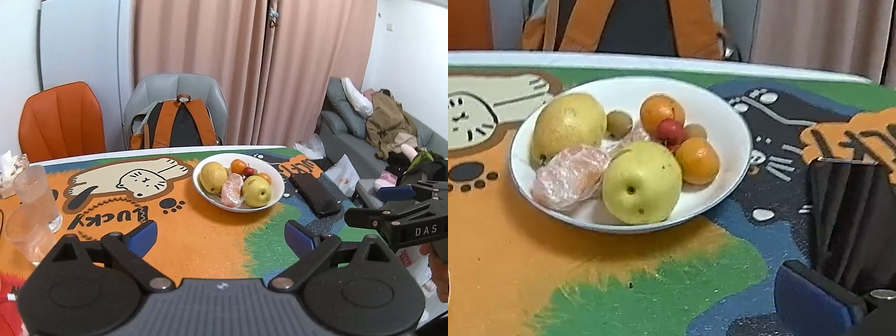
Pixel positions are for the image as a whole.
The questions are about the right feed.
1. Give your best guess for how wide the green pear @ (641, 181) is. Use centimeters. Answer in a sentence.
The real-world width of the green pear @ (641, 181) is close to 6.0 cm.
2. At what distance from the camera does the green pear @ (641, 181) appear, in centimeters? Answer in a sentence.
The distance between the lens and the green pear @ (641, 181) is 36.1 cm.
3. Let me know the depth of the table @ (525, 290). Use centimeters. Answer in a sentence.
The table @ (525, 290) sits 36.8 cm from the camera.
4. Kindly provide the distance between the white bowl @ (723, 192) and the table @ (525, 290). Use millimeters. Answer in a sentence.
The estimated distance from the table @ (525, 290) to the white bowl @ (723, 192) is 166 mm.
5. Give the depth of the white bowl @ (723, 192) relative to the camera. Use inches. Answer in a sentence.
In camera coordinates, the white bowl @ (723, 192) has a depth of 14.7 in.
